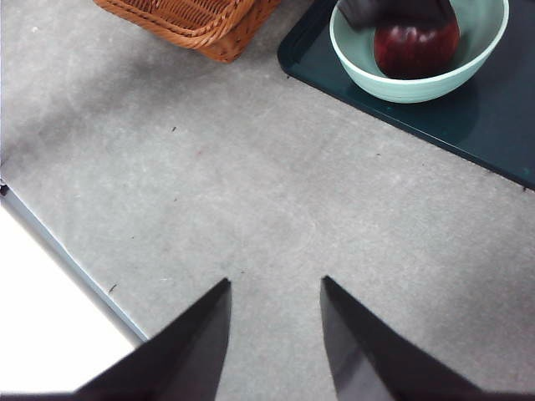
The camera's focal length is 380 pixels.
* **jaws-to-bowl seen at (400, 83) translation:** right 8.7 cm, up 5.3 cm and forward 16.7 cm
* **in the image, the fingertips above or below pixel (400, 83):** below
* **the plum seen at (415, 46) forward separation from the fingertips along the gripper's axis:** 18.7 cm
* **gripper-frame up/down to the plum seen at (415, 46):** up 7.6 cm
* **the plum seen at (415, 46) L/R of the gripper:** right
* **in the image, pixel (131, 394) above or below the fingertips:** below
